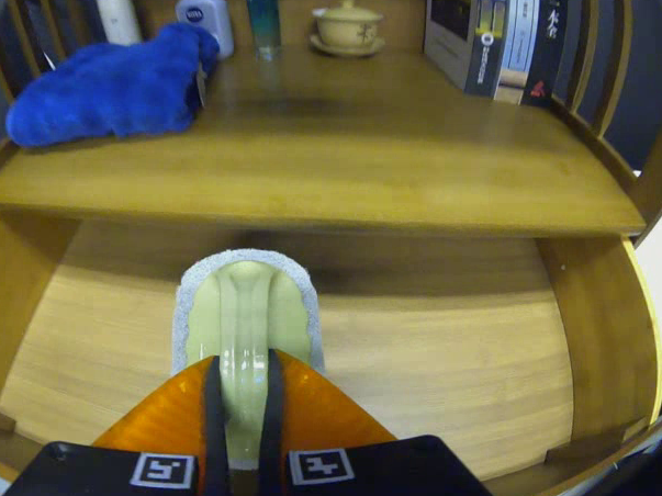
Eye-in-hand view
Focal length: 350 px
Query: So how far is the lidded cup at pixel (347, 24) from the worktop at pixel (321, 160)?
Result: about 24.1cm
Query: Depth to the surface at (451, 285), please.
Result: about 29.4cm
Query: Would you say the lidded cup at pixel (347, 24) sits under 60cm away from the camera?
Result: yep
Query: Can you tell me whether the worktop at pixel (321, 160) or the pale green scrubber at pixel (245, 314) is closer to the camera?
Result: the pale green scrubber
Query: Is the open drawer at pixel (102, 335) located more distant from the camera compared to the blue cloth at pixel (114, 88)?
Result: yep
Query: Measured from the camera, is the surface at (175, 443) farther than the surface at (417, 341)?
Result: nope
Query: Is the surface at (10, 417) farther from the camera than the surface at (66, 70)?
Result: nope
